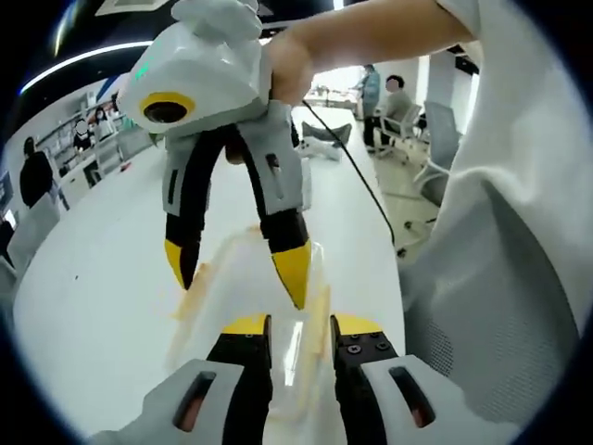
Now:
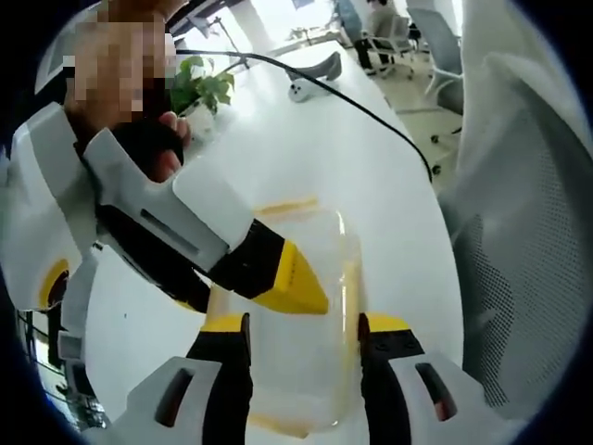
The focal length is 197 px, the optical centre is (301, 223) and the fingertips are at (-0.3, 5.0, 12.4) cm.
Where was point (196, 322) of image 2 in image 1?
[170, 302]
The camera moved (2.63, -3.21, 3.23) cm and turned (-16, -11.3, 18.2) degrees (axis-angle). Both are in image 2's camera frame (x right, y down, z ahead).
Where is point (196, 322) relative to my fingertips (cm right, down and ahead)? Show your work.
Match in image 1: (170, 302)
Lens distortion: too large to triangulate
Depth by eye ~ 21.8 cm
Right of the camera ~ -14.4 cm
Down from the camera ~ 13.6 cm
From the fingertips = (right, down, depth) - fingertips = (-14.4, 13.6, 21.8) - (-0.3, 5.0, 12.4) = (-14.1, 8.6, 9.4) cm
Between the fingers? no
